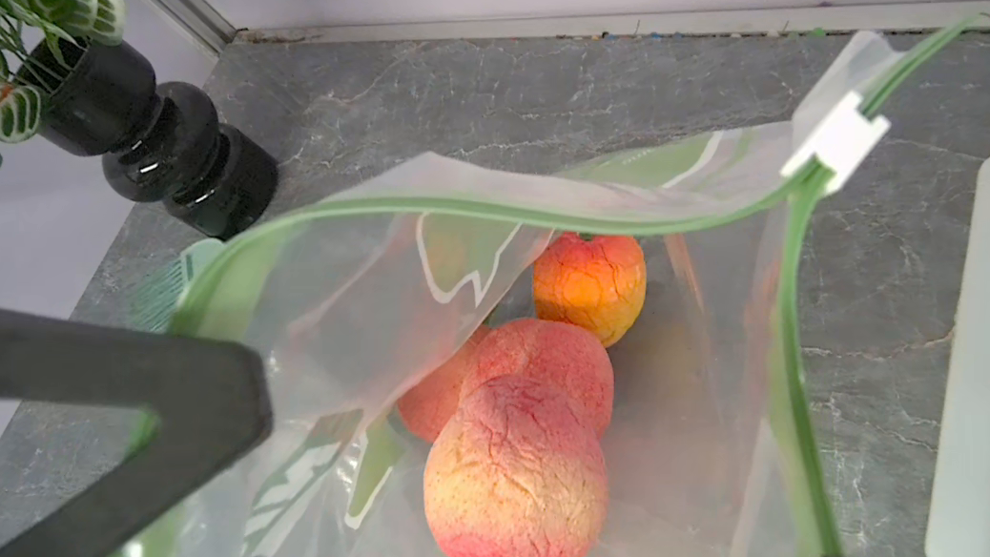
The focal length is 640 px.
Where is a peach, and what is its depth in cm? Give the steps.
Location: (518, 490)
Edges: (426, 464), (607, 488)
Size in the image = √((607 − 426)² + (488 − 464)²) = 183 px
Actual size ≈ 7.1 cm
Depth = focal length × actual size / size in the image = 640 × 7.1 / 183 = 24.8 cm
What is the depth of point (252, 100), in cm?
66.6
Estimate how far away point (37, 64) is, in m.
0.43
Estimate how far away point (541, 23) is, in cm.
54.0
